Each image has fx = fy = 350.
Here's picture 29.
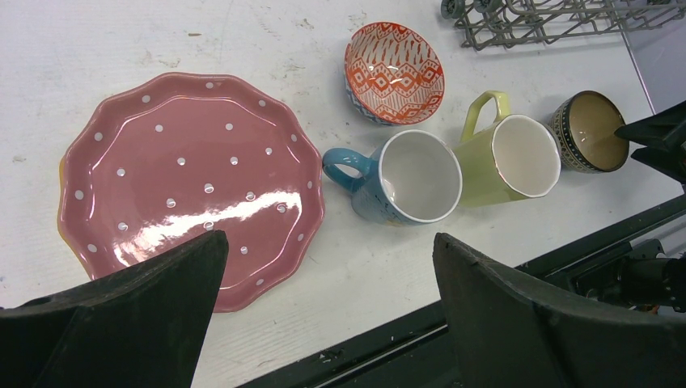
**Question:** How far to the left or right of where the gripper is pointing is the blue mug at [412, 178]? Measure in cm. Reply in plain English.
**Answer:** For the blue mug at [412, 178]: 7.7 cm right.

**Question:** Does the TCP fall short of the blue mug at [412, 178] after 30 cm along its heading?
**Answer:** No.

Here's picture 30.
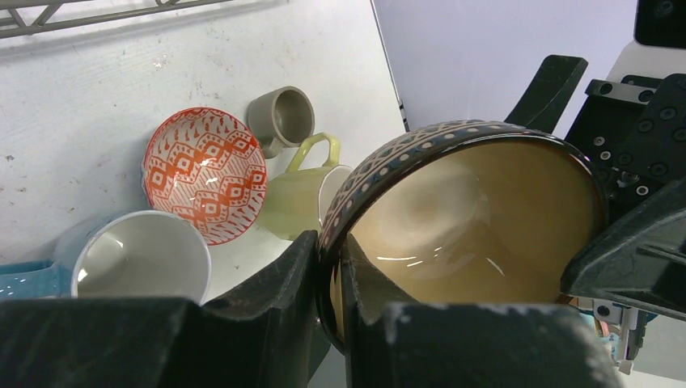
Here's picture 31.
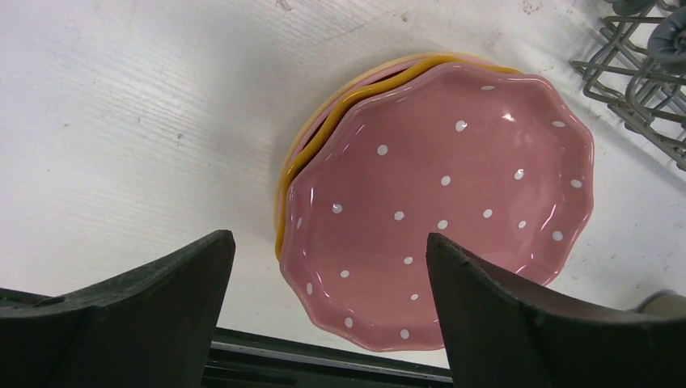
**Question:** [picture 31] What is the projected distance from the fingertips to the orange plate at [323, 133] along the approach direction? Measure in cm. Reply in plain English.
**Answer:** 5.7 cm in the pointing direction.

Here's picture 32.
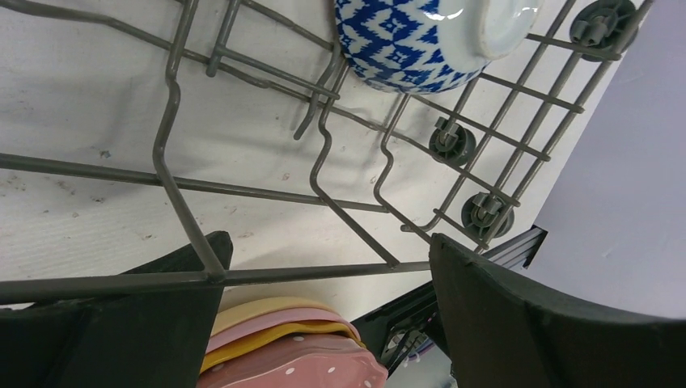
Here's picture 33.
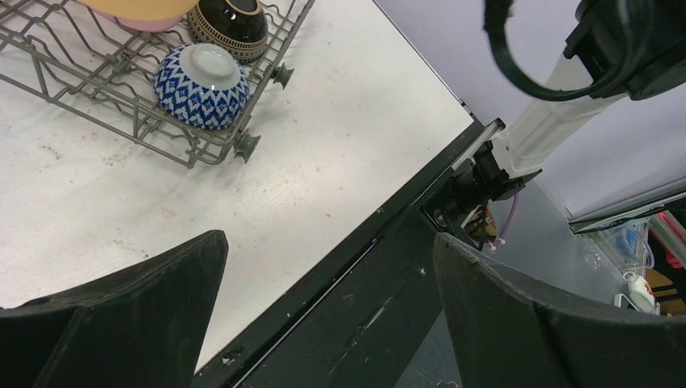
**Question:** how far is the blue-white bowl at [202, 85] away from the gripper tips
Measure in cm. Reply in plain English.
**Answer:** The gap is 32.2 cm.

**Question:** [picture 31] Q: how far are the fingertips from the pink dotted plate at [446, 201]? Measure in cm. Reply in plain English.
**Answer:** I estimate 9.9 cm.

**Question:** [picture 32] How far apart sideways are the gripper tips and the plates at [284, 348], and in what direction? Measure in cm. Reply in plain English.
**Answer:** My estimate is 2.9 cm left.

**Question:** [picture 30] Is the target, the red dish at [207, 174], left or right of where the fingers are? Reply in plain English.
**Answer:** Left, as far as I can tell.

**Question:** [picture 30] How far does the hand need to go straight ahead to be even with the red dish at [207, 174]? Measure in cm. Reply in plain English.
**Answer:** 15.5 cm.

